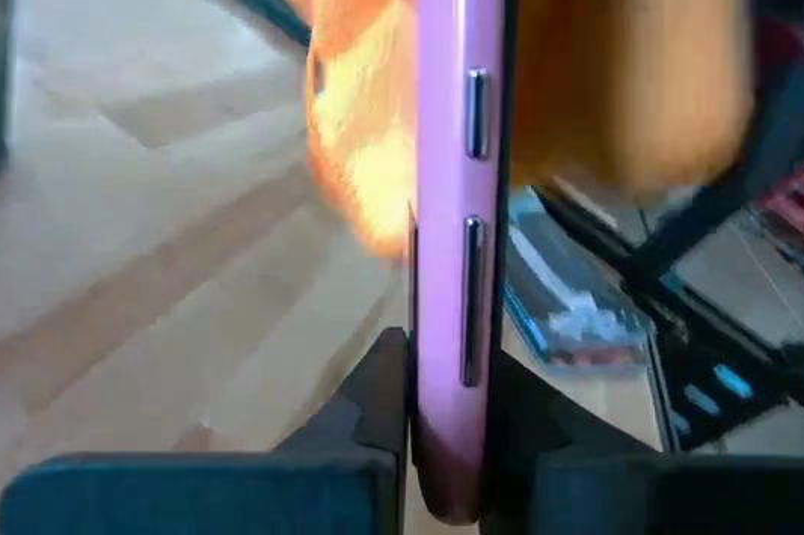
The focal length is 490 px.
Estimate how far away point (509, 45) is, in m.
0.063
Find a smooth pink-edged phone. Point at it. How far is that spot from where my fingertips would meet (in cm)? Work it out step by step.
Where the fingertips would meet: at (427, 352), depth ≈ 11.0 cm
Smooth pink-edged phone: at (463, 59), depth ≈ 6.2 cm
Forward = object depth − fingertip depth = 6.2 − 11.0 = -4.8 cm
Right of the fingertips ≈ 0.0 cm
Down from the fingertips ≈ -4.5 cm
Straight-line distance = √(forward² + right² + down²) = √((-4.8)² + 0.0² + (-4.5)²) = 6.6 cm
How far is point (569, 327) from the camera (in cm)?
39.8
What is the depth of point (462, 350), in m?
0.070
